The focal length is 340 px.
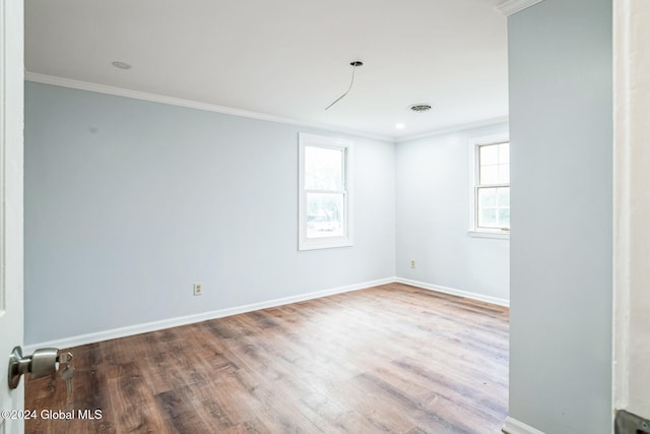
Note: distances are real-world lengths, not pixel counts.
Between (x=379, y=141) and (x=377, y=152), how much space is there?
196 mm

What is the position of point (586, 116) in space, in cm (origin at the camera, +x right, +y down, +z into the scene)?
(126, -48, 164)

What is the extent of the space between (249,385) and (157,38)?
2544 millimetres

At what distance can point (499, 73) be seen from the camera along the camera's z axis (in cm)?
300

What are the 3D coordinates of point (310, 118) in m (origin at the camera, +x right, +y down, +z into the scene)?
(-0.19, -1.30, 4.50)

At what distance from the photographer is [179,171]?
3.72 meters

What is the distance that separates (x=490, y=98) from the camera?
144 inches

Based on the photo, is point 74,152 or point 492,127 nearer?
point 74,152

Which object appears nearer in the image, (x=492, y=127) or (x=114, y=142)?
(x=114, y=142)

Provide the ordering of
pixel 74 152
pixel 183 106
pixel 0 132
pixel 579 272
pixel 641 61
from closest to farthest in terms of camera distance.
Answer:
pixel 641 61
pixel 0 132
pixel 579 272
pixel 74 152
pixel 183 106

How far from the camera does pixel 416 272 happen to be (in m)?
5.49

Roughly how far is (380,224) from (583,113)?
405 centimetres

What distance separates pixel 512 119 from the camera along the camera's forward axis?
1.93m

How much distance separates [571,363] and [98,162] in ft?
13.0

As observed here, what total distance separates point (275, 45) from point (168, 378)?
102 inches

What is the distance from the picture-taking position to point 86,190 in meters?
3.22

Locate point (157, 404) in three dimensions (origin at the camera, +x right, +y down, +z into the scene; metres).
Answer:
(-1.09, 1.22, 2.22)

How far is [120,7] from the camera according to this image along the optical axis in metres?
2.03

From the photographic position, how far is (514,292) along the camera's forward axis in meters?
1.94

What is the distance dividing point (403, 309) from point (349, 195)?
187 centimetres

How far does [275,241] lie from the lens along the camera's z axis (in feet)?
14.5

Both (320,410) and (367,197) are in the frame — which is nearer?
(320,410)

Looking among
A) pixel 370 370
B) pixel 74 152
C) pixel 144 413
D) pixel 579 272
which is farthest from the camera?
pixel 74 152
